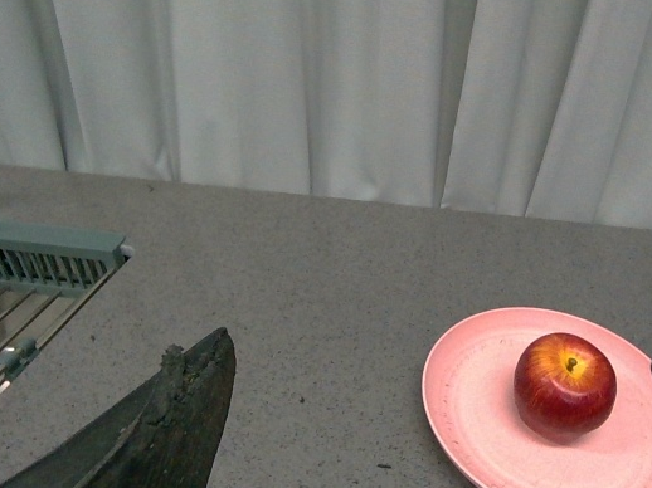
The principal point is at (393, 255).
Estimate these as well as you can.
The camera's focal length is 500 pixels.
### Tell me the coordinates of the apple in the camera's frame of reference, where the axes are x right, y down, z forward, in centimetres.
(13.3, 9.8, 38.4)

